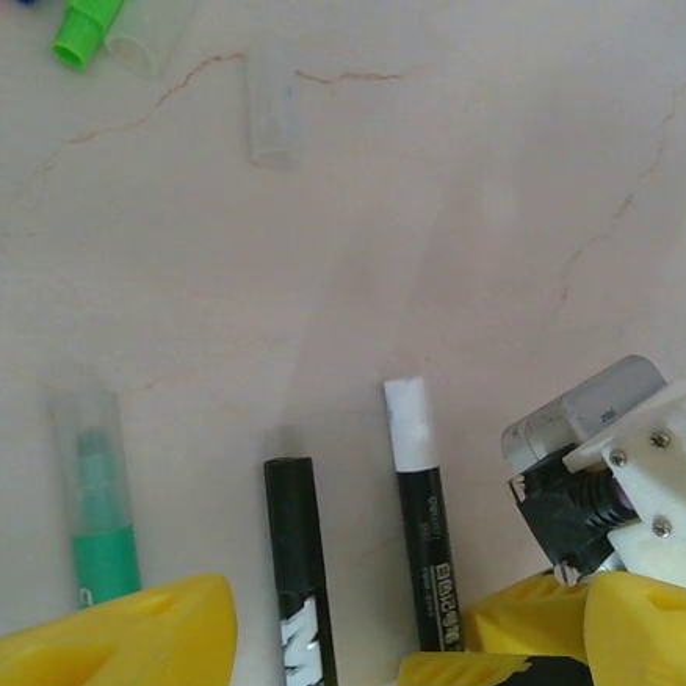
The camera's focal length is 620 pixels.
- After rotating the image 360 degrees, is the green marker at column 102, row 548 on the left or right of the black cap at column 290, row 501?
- Left.
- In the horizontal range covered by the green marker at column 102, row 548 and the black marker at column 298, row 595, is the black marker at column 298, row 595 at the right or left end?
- Right.
